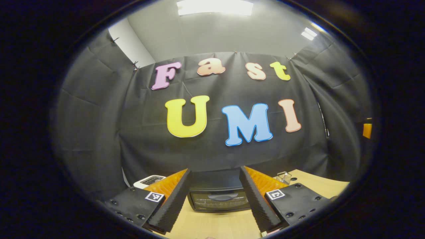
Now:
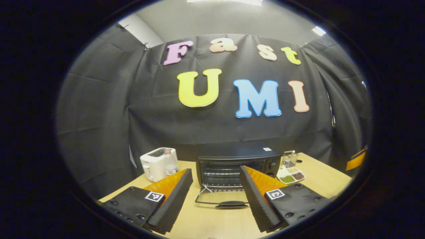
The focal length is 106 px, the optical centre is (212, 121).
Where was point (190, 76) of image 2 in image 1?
[178, 104]
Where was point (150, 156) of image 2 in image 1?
[143, 183]
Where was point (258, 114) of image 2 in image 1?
[248, 140]
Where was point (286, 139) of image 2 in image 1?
[279, 160]
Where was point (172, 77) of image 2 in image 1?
[160, 104]
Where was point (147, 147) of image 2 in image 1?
[139, 174]
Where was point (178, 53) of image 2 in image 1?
[166, 76]
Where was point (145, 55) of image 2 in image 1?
[135, 76]
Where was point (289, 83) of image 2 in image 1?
[279, 103]
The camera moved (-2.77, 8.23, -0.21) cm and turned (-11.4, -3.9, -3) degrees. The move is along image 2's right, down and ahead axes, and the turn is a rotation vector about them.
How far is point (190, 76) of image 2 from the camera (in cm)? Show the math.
In image 1: (178, 104)
Lens distortion: too large to triangulate
Depth by eye ~ 76.8 cm
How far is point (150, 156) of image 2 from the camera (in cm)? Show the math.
In image 1: (143, 183)
Lens distortion: too large to triangulate
Depth by eye ~ 47.0 cm
